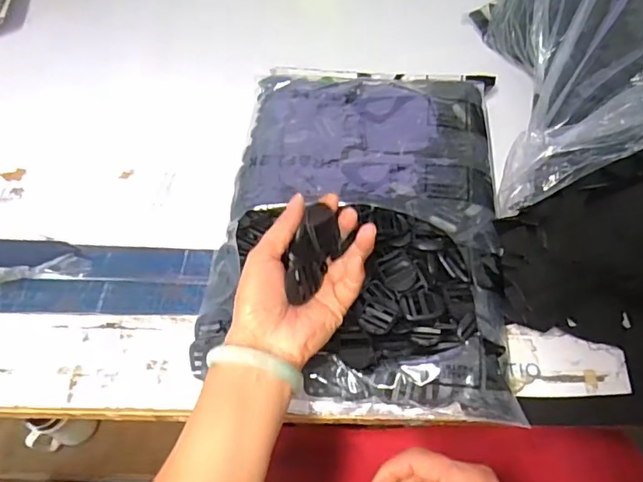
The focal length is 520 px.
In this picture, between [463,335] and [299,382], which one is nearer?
[299,382]

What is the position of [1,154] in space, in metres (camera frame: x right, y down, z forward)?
(-0.385, -0.104, 0.651)

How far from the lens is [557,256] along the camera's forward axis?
0.465m

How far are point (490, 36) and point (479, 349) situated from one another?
1.421 feet

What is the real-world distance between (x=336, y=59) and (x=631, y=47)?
49.3 centimetres

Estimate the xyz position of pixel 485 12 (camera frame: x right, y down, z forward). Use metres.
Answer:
(0.219, -0.304, 0.686)

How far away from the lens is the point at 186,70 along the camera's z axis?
0.858 metres

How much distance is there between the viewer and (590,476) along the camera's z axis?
1.505 ft

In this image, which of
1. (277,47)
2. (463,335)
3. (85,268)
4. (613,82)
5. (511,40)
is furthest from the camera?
(277,47)

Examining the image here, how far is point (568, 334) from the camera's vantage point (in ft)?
1.517

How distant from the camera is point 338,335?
1.464 feet

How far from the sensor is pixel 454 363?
1.361 feet

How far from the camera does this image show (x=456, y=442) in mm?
521

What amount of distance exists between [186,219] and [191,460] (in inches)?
11.60

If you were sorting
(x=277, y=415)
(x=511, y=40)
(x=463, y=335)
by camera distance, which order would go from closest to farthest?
(x=277, y=415) < (x=463, y=335) < (x=511, y=40)

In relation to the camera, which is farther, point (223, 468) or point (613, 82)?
point (613, 82)

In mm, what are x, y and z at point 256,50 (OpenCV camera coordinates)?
(-107, -316, 873)

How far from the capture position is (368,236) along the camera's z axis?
1.289 feet

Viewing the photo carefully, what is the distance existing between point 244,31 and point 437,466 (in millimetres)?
742

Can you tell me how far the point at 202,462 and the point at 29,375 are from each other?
257 mm

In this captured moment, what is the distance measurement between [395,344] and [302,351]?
102 millimetres

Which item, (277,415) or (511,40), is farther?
(511,40)

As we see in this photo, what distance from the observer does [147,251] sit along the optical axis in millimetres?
552
